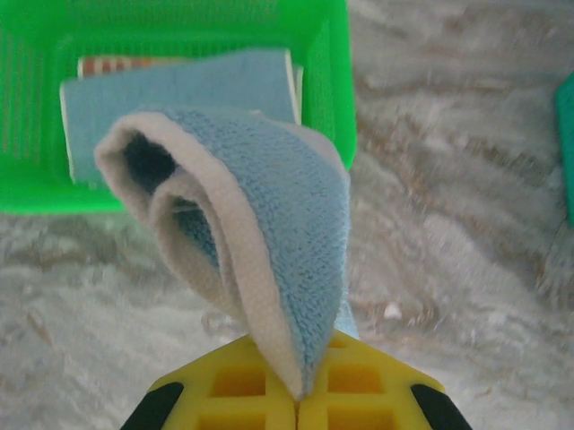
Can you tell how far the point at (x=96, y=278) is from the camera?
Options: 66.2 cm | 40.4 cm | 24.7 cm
40.4 cm
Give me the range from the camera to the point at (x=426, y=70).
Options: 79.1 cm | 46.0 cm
46.0 cm
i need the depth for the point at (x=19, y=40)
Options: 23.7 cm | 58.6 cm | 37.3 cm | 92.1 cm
37.3 cm
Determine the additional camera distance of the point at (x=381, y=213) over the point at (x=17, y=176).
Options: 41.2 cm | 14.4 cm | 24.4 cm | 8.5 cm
8.5 cm
